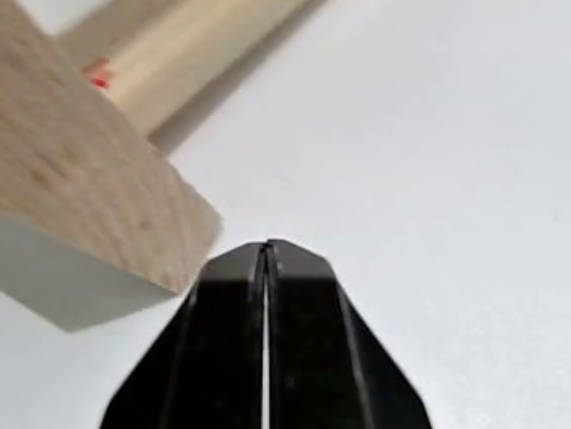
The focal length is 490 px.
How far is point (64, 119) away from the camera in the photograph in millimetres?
91

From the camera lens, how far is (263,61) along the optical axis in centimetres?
17.8

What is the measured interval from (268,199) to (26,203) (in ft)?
0.240

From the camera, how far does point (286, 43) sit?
0.181 meters

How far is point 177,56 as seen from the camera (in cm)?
13.9

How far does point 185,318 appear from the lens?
73mm

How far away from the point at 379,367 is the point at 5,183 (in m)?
0.071

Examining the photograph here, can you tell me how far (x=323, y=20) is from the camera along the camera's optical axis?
0.183 meters

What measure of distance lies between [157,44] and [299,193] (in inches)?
2.31

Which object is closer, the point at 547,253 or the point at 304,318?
the point at 304,318

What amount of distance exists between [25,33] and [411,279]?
0.103 metres

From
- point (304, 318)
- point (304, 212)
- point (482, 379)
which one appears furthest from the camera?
point (304, 212)

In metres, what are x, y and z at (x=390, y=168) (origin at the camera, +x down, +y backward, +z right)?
(-0.014, -0.149, 0.031)

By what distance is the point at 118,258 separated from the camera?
0.377ft

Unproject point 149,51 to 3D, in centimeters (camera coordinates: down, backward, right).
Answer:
(-4.5, -13.8, -3.8)

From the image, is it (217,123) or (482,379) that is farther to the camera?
(217,123)

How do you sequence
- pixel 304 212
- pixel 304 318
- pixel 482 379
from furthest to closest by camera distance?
pixel 304 212, pixel 482 379, pixel 304 318

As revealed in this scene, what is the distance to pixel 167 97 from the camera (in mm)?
141

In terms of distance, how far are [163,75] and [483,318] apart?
0.349 ft

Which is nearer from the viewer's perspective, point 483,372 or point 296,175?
point 483,372

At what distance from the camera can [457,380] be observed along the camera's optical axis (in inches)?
4.69

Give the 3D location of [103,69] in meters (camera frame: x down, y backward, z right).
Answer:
(-0.040, -0.136, -0.051)

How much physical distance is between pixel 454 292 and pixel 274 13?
0.100 meters
